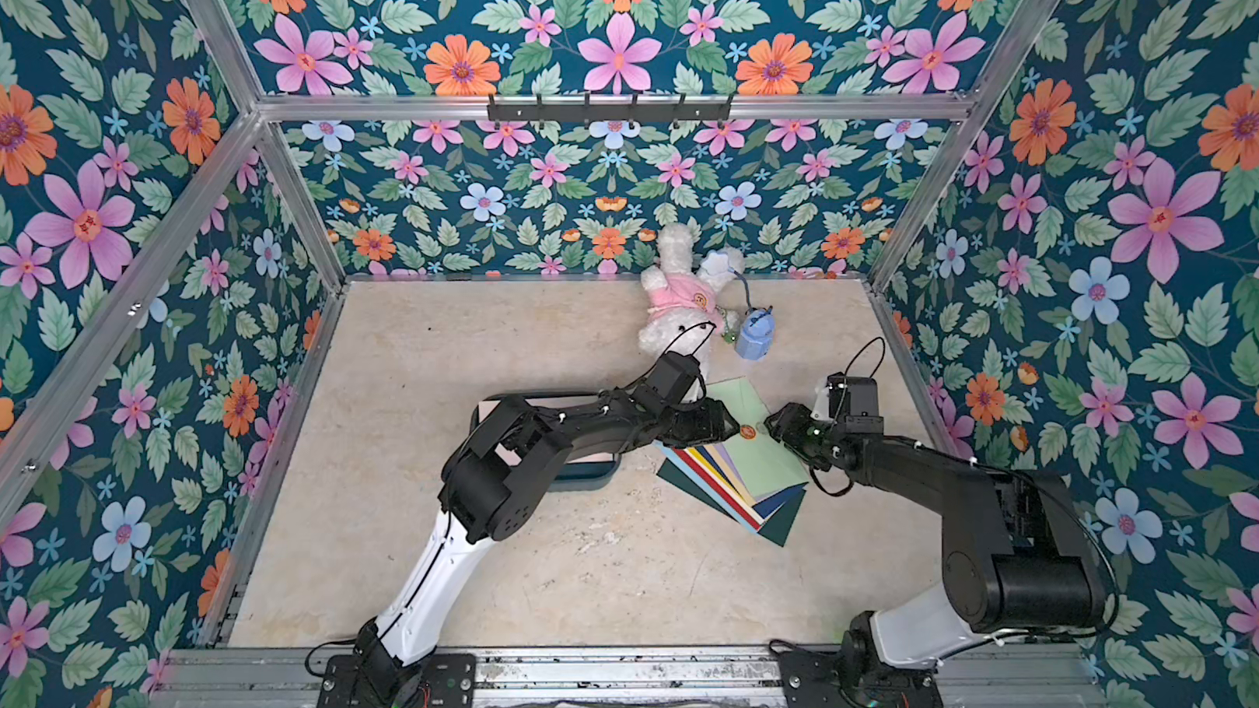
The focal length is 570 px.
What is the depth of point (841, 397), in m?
0.781
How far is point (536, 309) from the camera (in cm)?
117.7
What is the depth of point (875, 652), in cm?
65.0
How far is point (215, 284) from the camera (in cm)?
88.9
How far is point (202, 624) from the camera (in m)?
0.848
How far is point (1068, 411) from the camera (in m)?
0.802
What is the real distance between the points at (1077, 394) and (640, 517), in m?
0.637
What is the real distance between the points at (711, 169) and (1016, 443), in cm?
67.3
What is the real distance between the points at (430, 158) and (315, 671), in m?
0.822
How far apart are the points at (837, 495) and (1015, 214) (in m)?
0.529
